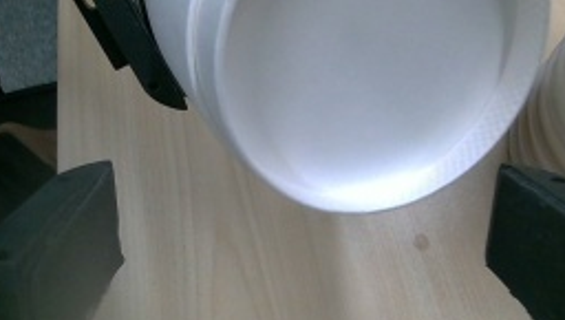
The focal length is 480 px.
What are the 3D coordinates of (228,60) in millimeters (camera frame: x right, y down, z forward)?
(-9, -16, 76)

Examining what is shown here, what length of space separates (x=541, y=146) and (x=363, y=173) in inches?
4.67

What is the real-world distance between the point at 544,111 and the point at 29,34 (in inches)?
42.01

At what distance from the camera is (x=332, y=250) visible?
0.196 meters

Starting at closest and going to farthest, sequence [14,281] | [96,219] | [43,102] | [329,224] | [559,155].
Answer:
[14,281]
[96,219]
[559,155]
[329,224]
[43,102]

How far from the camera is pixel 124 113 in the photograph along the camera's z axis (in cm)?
23.3

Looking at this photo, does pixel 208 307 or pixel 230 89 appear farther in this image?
pixel 208 307

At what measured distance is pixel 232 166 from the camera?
0.216m

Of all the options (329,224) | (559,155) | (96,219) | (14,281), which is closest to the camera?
(14,281)

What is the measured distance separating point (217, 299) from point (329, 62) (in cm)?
13.4

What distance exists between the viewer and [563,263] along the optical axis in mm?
78

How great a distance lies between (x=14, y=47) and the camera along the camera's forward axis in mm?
985

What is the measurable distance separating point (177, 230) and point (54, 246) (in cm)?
13.9

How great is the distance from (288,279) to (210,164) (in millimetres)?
62

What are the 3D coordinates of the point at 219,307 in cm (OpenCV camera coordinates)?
(-2.5, 5.9, 18.9)

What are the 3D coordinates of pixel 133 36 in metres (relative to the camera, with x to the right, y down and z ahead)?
(-0.040, -0.033, 0.125)

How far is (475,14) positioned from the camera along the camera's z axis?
0.086 m

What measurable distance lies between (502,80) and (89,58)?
218 millimetres

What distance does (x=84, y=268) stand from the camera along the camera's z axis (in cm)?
7.6

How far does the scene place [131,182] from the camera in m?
0.216

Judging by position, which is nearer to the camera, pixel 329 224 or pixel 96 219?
pixel 96 219

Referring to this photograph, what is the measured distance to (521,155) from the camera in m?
0.197

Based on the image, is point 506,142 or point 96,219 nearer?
point 96,219
